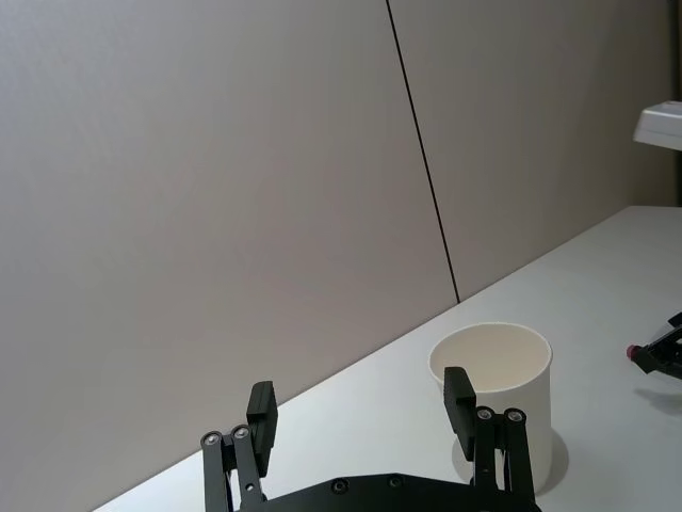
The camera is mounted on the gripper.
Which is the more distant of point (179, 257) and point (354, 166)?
point (354, 166)

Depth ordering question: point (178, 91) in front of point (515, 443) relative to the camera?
no

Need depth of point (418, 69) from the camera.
0.543 m

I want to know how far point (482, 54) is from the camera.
0.580 m

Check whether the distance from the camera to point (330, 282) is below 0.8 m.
yes

